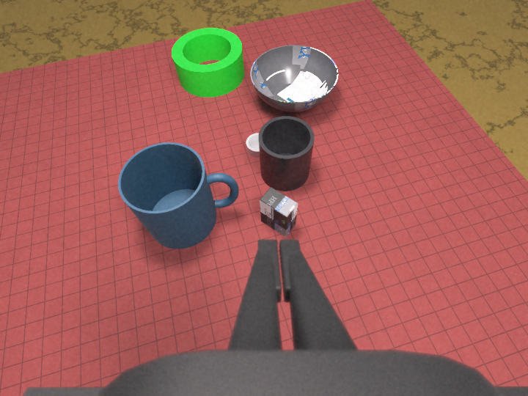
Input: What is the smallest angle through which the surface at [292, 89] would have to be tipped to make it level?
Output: 0 degrees.
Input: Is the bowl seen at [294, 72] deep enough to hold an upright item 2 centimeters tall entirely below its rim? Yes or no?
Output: Yes.
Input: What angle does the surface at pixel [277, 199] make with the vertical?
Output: 90 degrees.
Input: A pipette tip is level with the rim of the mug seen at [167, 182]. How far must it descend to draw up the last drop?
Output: 9 centimeters.
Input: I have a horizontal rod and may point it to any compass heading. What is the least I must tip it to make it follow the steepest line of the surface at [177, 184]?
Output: 89 degrees.
